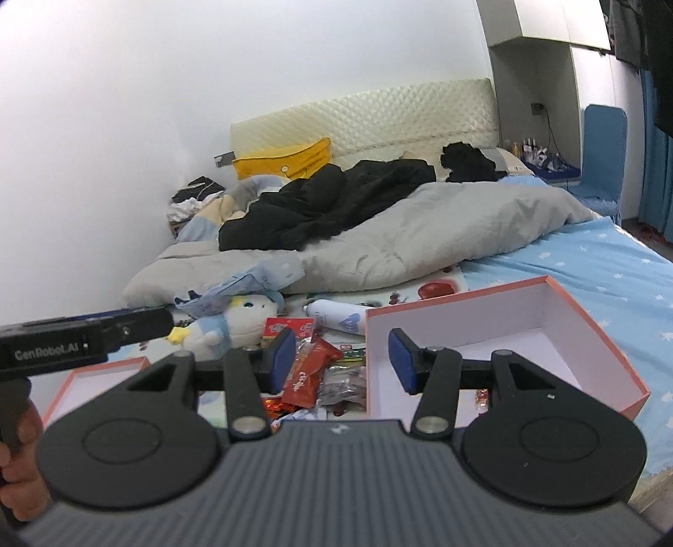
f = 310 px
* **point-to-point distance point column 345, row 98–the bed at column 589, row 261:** 1.70m
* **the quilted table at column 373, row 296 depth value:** quilted table not found
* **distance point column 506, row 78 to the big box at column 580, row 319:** 1.98m
